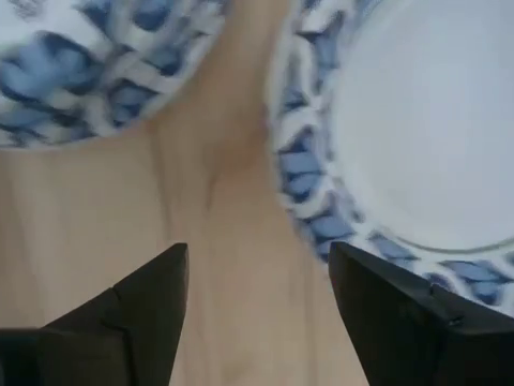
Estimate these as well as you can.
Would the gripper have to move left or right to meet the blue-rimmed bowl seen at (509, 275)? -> Right
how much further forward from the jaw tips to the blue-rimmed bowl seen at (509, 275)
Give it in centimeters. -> 3.3 cm
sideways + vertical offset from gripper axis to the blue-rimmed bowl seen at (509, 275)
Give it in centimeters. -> 11.3 cm right, 3.0 cm down
